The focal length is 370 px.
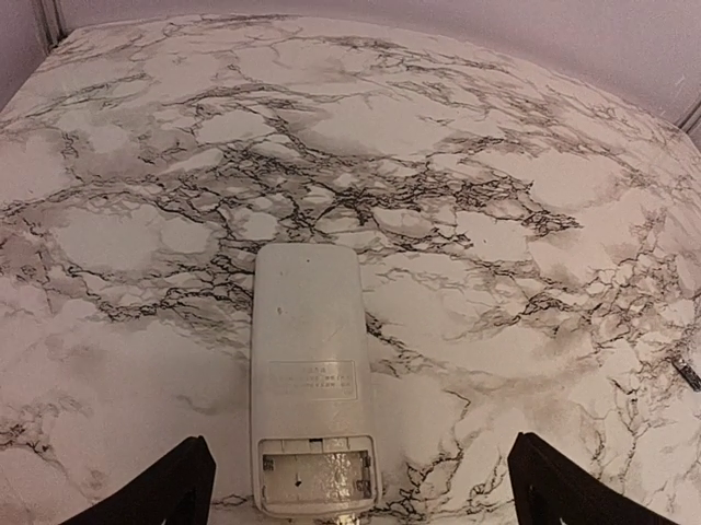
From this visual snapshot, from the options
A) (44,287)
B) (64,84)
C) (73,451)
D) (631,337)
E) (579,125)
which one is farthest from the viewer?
(579,125)

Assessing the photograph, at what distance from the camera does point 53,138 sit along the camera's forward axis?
22.0 centimetres

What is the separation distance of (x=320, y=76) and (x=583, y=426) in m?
0.35

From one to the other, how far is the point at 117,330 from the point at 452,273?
0.637 feet

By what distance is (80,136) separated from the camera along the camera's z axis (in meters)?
0.23

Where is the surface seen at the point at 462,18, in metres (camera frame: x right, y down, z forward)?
(0.150, -0.359, 0.428)

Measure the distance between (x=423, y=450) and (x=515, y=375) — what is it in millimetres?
71

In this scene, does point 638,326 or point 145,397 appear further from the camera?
point 638,326

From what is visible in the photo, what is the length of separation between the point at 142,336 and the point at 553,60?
2.148 ft

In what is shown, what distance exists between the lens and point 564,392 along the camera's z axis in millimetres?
193

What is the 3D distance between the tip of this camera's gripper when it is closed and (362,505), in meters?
0.07

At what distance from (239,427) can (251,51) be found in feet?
1.11

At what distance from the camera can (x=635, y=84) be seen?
502 millimetres

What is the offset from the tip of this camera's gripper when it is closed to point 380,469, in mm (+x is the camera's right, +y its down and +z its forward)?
(10, 41, 64)

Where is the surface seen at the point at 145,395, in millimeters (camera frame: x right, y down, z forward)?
(-102, 60, 152)

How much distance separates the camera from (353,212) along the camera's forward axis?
23.0 centimetres

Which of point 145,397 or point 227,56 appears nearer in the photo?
point 145,397

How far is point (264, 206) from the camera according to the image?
0.22m

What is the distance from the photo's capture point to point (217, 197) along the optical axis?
218 millimetres

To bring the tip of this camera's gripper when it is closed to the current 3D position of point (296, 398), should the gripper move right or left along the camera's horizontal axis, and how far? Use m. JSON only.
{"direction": "left", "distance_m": 0.027}

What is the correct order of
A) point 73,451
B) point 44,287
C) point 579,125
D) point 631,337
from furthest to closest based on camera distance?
1. point 579,125
2. point 631,337
3. point 44,287
4. point 73,451

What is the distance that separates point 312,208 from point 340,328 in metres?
0.09

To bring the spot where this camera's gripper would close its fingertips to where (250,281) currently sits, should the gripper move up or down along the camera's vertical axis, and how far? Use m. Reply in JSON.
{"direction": "up", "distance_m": 0.047}

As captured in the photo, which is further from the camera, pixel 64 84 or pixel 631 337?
pixel 64 84

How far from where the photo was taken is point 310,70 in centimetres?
31.2

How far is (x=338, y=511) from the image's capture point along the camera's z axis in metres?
0.14

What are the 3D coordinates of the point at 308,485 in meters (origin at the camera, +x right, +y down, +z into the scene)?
(-0.020, 0.090, 0.137)
